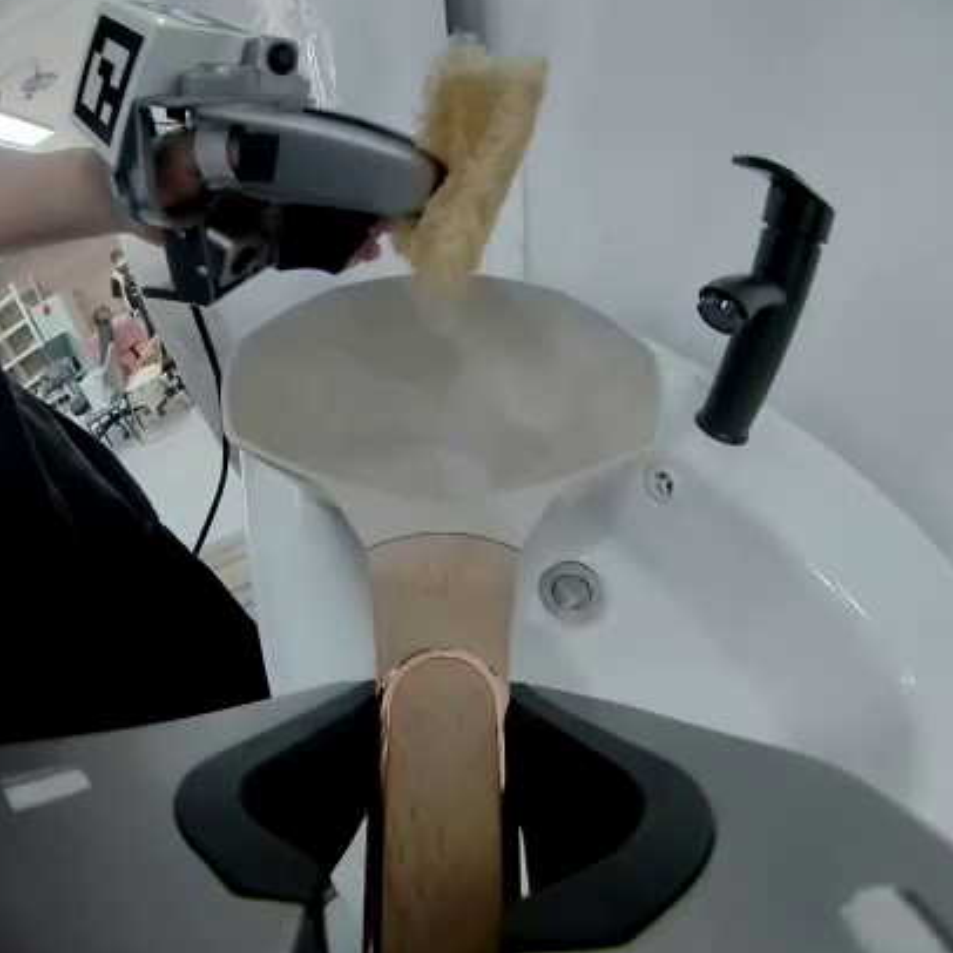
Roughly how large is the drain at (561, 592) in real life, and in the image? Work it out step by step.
Actual span ≈ 5.4 cm
Opposite edges: (538, 592), (602, 592)
Span in the image = 602 − 538 = 64 px
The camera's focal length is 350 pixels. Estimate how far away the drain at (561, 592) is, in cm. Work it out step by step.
Distance = focal length × actual span / span in the image = 350 × 5.4 / 64 = 29.5 cm
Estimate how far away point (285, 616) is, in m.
0.174
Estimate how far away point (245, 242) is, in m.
0.140
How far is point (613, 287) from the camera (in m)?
0.350
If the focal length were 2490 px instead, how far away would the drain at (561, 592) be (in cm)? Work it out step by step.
Distance = focal length × actual span / span in the image = 2490 × 5.4 / 64 = 210.1 cm
